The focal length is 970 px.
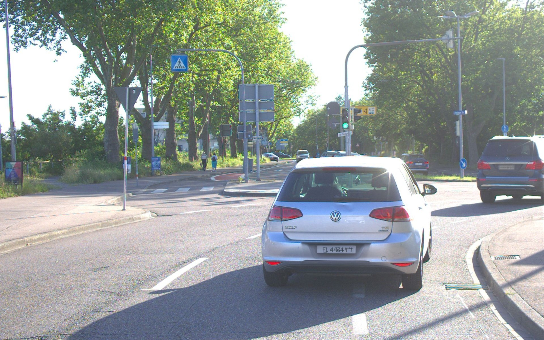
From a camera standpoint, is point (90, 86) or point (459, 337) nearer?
point (459, 337)

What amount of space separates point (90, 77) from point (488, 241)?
1843 inches

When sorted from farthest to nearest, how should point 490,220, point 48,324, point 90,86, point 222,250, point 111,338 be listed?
point 90,86
point 490,220
point 222,250
point 48,324
point 111,338

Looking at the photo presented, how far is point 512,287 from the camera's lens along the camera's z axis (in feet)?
33.9

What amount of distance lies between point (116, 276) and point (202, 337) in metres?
4.17

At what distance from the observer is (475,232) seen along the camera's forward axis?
1776cm

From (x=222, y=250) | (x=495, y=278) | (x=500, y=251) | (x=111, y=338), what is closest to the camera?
(x=111, y=338)

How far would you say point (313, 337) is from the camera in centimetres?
807

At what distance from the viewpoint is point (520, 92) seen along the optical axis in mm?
79284

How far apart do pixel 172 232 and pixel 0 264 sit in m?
5.61

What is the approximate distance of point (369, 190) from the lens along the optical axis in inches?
394

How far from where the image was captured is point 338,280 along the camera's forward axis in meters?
9.85

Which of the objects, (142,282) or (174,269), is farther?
(174,269)

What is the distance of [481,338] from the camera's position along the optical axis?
26.6 feet

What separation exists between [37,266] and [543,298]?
7136 mm

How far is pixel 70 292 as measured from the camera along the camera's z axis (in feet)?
35.2

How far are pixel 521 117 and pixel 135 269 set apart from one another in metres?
70.0

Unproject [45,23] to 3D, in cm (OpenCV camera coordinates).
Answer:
(-1692, -1069, 7321)

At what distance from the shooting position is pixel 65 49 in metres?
72.7

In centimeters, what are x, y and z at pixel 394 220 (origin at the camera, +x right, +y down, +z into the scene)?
(125, 54, 980)

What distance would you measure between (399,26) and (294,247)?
66871 mm

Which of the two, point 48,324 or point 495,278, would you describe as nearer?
point 48,324

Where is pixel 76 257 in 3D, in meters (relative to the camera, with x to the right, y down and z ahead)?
(-2.95, 1.37, 14.77)
